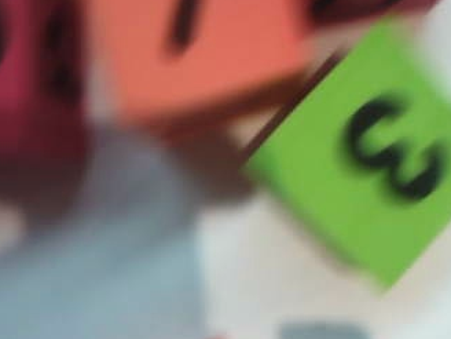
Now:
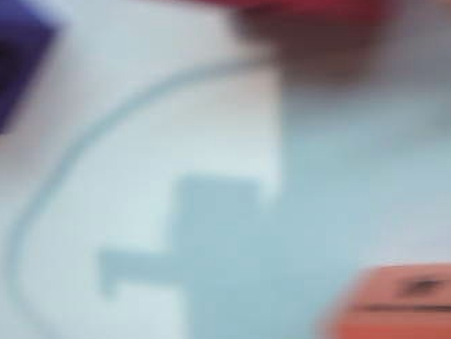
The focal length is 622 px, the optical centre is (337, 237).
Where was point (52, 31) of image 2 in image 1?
out of view
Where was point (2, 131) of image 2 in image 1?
out of view
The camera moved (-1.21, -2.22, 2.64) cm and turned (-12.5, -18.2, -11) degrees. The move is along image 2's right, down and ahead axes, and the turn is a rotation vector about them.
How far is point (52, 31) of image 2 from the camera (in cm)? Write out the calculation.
In image 1: out of view, so can't triangulate
Depth ~ 20.7 cm
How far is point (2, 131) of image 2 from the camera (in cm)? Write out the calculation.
In image 1: out of view, so can't triangulate
Depth ~ 22.4 cm
